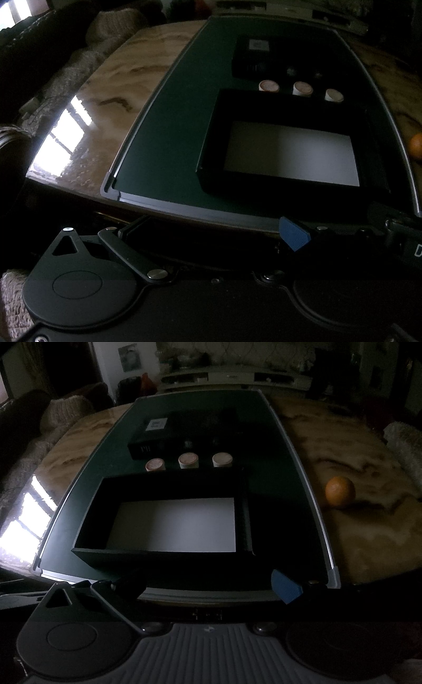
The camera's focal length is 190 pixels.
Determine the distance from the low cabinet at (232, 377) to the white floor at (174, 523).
Approximately 1.91 m.
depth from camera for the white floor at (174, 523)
About 0.32 m.
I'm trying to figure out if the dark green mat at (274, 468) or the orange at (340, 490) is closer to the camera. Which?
The orange, it seems.
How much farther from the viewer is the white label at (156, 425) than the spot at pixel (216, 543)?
Around 0.15 m deeper.
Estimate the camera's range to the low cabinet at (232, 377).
Estimated at 1.54 m.
